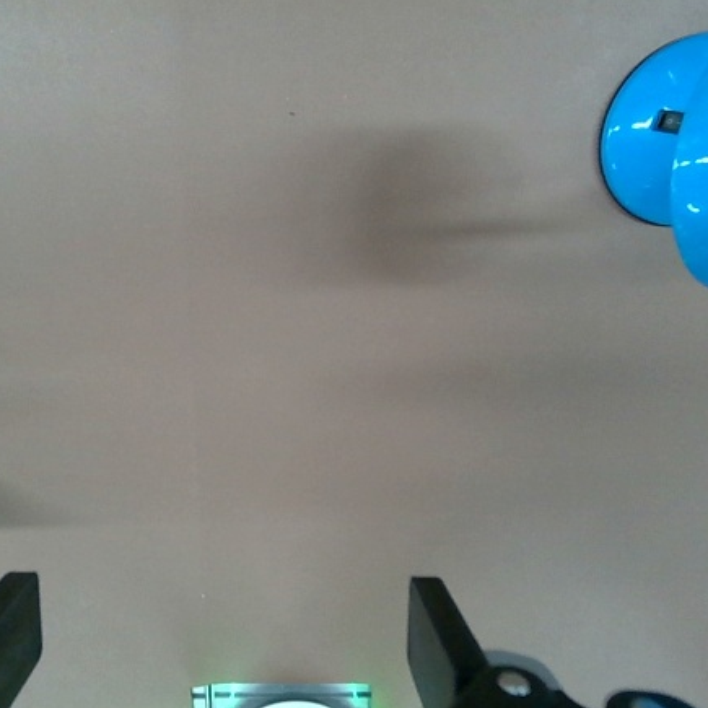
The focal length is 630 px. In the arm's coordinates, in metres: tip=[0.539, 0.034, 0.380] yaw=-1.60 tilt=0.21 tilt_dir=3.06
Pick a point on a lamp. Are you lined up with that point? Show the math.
Lamp: pixel (705, 147)
Spot straight below the gripper: (258, 282)
Error right in the image: about 0.195 m
Error up in the image: about 0.108 m
Image right, in the arm's axes = (cos(yaw), sin(yaw)) = (cos(-1.60), sin(-1.60)) = (-0.029, -1.000)
Image up, in the arm's axes = (-sin(yaw), cos(yaw)) = (1.000, -0.029)
Move = error right * image right + error up * image up = 0.195 * (-0.029, -1.000) + 0.108 * (1.000, -0.029) = (0.102, -0.198) m
Goal = tip + move = (0.539, 0.034) + (0.102, -0.198) = (0.641, -0.164) m
Distance to move = sqrt(0.102^2 + (-0.198)^2) = 0.223 m
Lined up (within 0.02 m)? 0.223 >= 0.02, so no
